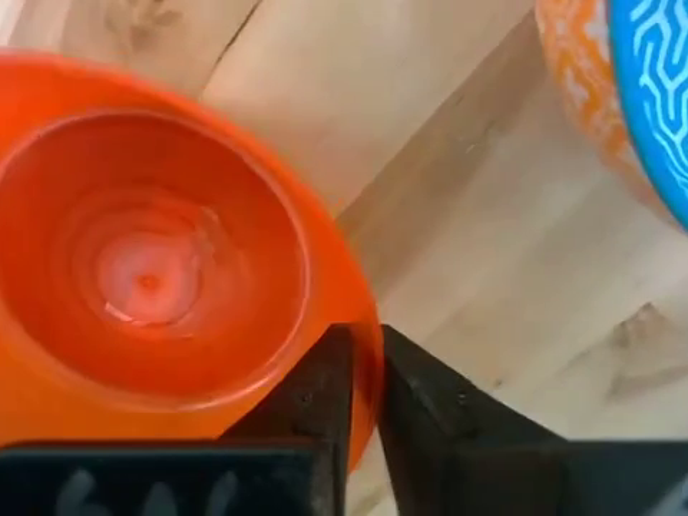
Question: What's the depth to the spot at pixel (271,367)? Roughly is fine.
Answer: 0.14 m

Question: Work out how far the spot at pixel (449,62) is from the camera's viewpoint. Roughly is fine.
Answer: 0.12 m

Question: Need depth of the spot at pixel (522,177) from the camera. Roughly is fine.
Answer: 0.14 m

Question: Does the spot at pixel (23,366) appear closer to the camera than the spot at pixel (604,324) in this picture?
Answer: yes

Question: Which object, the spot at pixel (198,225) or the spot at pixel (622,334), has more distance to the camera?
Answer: the spot at pixel (622,334)

